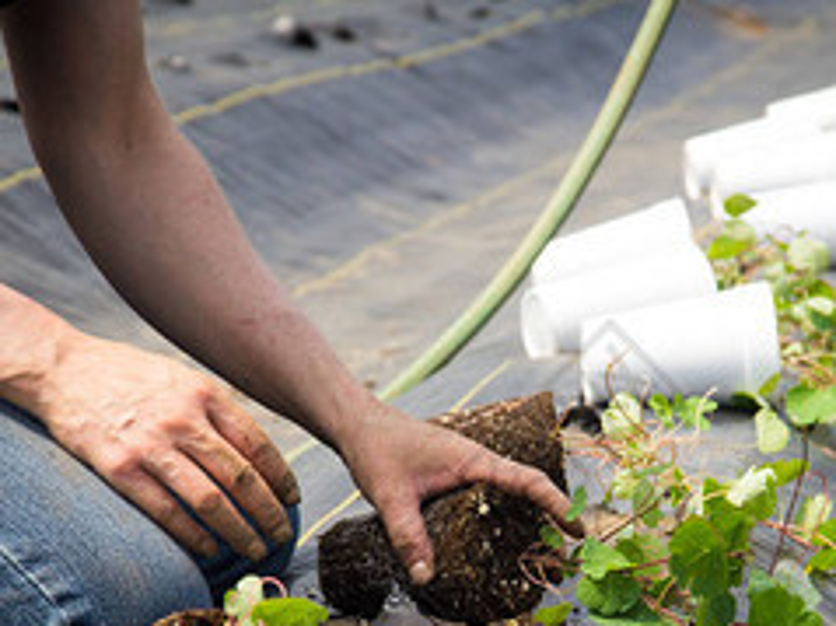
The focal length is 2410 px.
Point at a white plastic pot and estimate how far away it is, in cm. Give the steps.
Position in the image: (683, 347)
Edge pixels: (582, 365), (778, 330)
Apparent span = √((778 − 582)² + (365 − 330)²) = 199 px
Physical span ≈ 13.8 cm
Distance = focal length × physical span ÷ apparent span = 2410 × 13.8 ÷ 199 = 167.1 cm
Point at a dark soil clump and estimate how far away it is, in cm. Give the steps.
Position in the image: (459, 529)
Edge pixels: (348, 613), (557, 442)
Apparent span = √((557 − 348)² + (613 − 442)²) = 270 px
Physical span ≈ 15.5 cm
Distance = focal length × physical span ÷ apparent span = 2410 × 15.5 ÷ 270 = 138.4 cm
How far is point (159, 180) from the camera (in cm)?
142.0
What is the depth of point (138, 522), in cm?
128.2
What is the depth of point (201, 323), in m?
1.415
